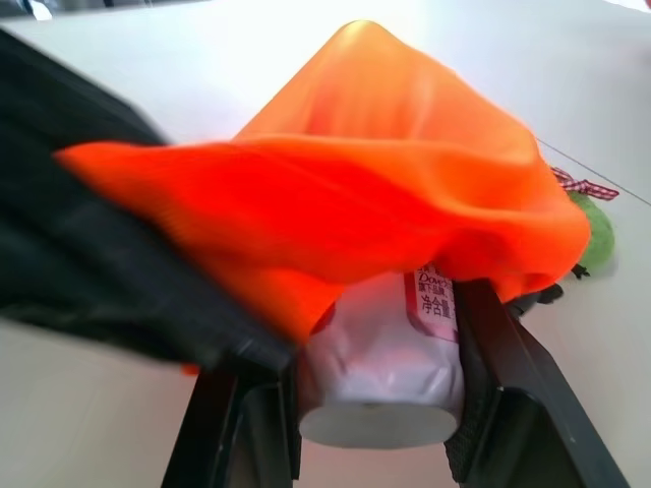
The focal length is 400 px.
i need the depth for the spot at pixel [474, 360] I'd say 6.2 centimetres.
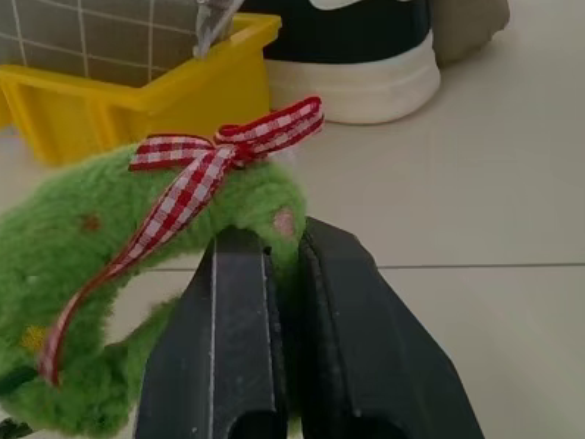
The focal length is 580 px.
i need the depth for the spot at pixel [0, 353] I'd say 9.4 centimetres.
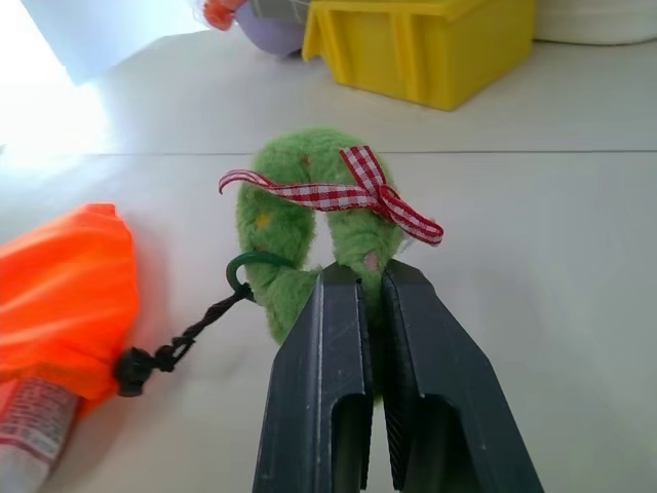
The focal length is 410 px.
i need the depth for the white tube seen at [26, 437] I'd say 16.5 centimetres.
